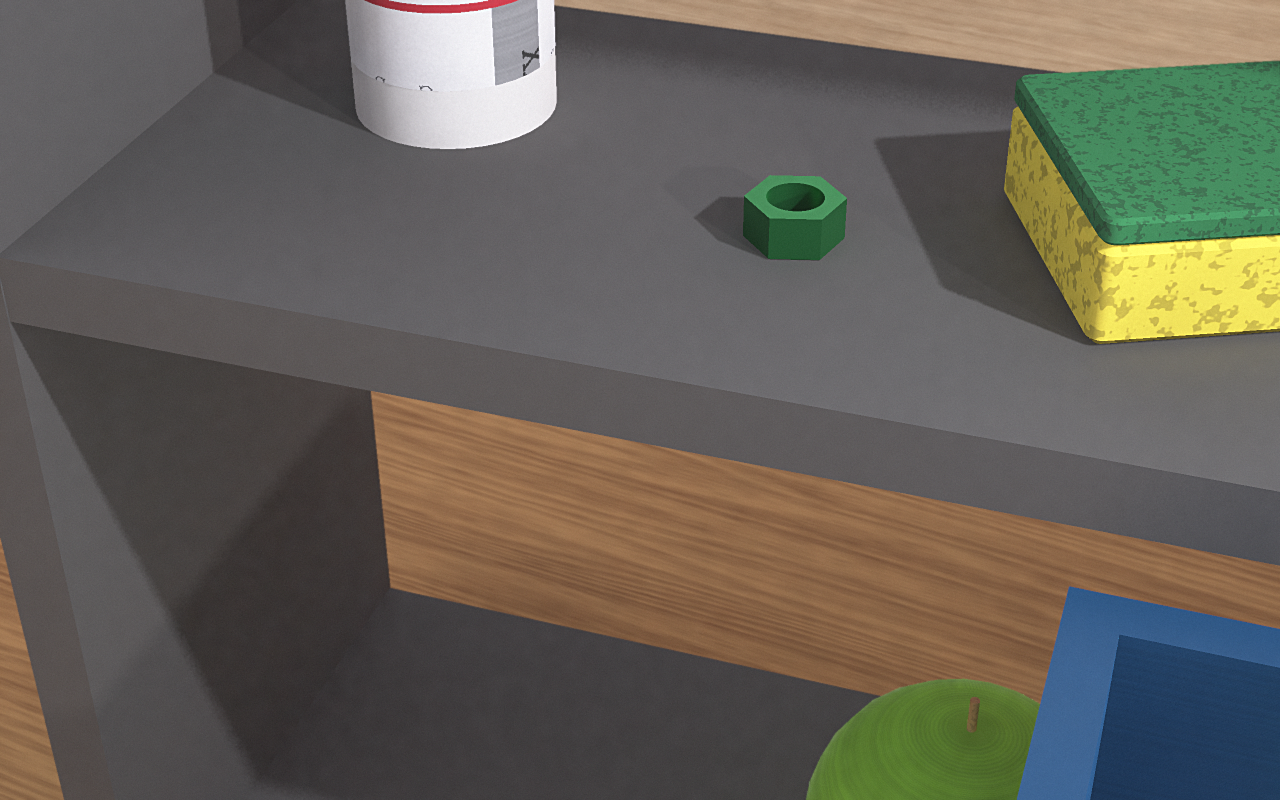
[request] Which is farther from the spot the photo was taken from, the point at (764, 705) or the nut at (794, 217)?
[reply] the point at (764, 705)
[request] distance camera the point at (928, 317)
A rough figure will do. Write numbers in words.
[reply] forty centimetres
[request] Report the point-to-point distance between the nut at (794, 217) and the point at (801, 75). A rough figure will do. Write numbers in words.
[reply] nine centimetres
[request] I'd like to know which is nearer the camera: the point at (380, 593) or the point at (801, 75).
[reply] the point at (801, 75)
